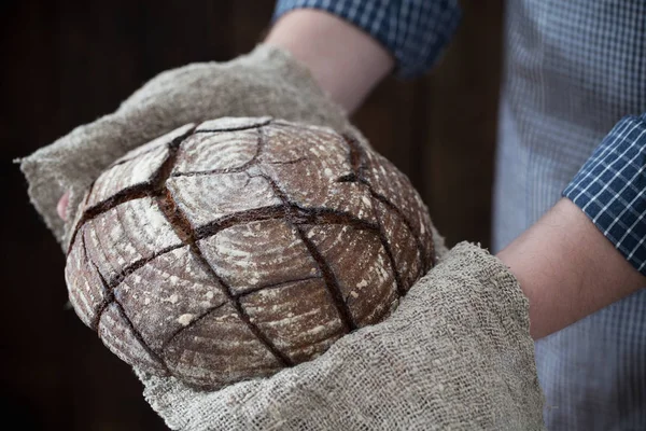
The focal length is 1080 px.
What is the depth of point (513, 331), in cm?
69.5
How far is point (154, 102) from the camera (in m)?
0.858
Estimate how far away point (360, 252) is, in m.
0.707
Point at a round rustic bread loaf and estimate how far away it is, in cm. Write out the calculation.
Pixel: (243, 247)
Edge pixels: (66, 279), (427, 214)
Size in pixels = √((427 − 66)² + (279 − 214)²) = 367 px
Actual size ≈ 24.0 cm
Distance from the camera = focal length × actual size / size in pixels = 1080 × 24.0 / 367 = 70.6 cm
